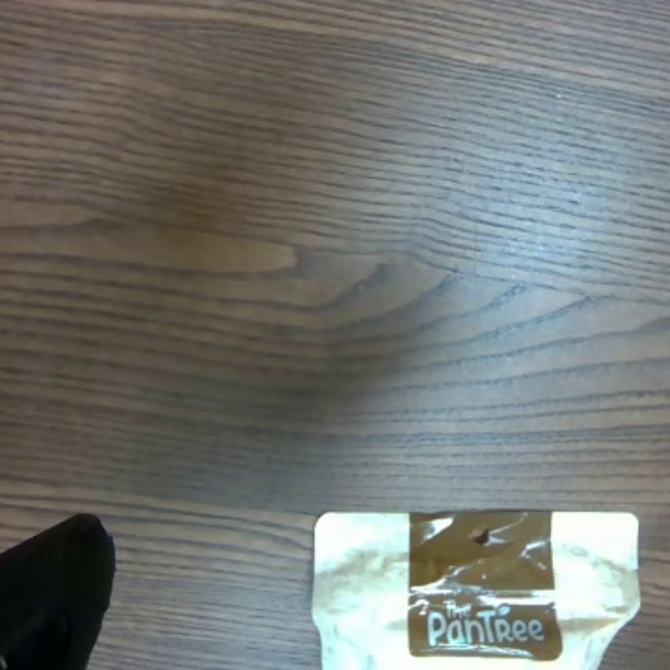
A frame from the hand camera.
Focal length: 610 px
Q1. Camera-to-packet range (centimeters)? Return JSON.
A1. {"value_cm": 28.0}

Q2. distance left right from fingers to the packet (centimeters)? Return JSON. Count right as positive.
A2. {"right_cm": 1.4}

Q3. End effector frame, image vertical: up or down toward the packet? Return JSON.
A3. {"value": "down"}

